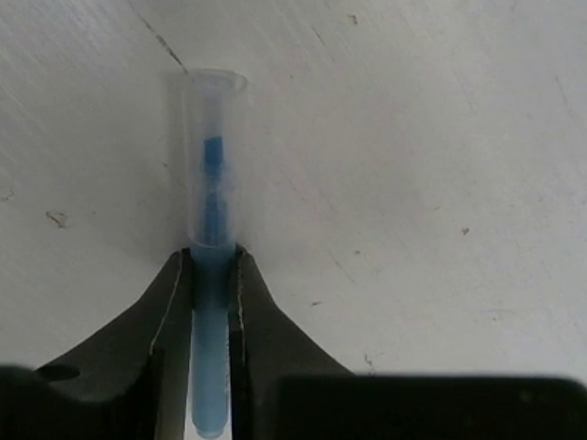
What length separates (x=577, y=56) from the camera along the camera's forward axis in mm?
120

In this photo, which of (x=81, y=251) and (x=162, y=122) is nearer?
(x=162, y=122)

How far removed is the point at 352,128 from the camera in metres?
0.13

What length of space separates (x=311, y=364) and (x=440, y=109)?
69 mm

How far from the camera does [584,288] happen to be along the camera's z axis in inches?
6.42

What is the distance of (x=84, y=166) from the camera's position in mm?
127

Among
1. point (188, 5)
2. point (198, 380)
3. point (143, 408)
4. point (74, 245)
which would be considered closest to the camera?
point (143, 408)

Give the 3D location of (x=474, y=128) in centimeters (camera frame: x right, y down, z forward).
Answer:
(3.9, -2.0, 12.9)

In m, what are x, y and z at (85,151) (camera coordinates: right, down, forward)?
(-0.046, -0.015, 0.124)

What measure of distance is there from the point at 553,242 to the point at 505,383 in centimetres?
12.8

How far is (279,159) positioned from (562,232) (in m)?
0.07

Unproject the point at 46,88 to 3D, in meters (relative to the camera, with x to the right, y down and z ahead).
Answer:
(-0.051, -0.027, 0.114)

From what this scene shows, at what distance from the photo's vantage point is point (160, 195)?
13.3 cm

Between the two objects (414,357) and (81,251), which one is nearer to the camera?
(81,251)

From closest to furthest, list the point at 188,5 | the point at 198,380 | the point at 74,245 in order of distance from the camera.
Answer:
1. the point at 188,5
2. the point at 74,245
3. the point at 198,380

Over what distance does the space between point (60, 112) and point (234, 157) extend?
0.04 metres

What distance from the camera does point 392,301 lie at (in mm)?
161

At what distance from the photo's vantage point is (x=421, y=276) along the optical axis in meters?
0.16

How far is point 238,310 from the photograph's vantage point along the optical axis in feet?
0.34

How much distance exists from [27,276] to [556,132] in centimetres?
13.3

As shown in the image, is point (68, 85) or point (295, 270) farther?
point (295, 270)

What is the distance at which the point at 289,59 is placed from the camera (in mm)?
115
